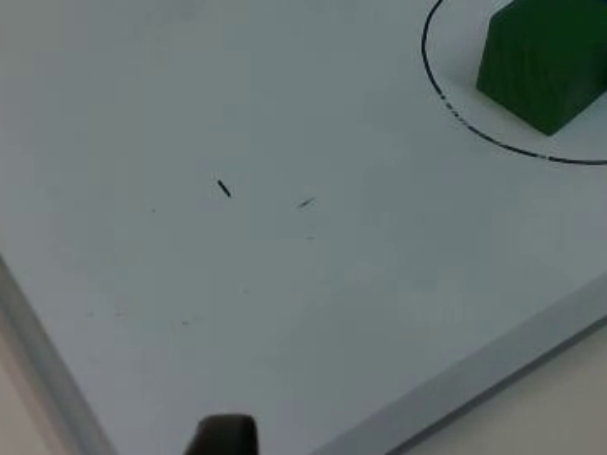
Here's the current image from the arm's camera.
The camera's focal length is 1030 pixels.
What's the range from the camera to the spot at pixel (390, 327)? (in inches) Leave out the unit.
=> 17.6
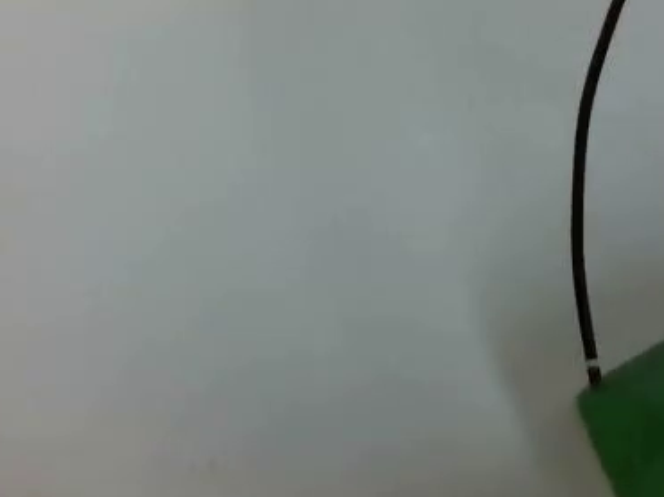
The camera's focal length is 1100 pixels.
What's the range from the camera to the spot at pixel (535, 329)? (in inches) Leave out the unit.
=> 6.4
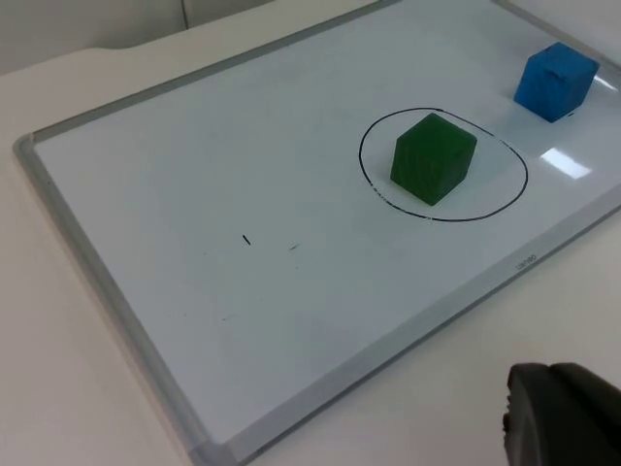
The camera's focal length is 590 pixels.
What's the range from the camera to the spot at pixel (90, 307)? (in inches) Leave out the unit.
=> 17.9
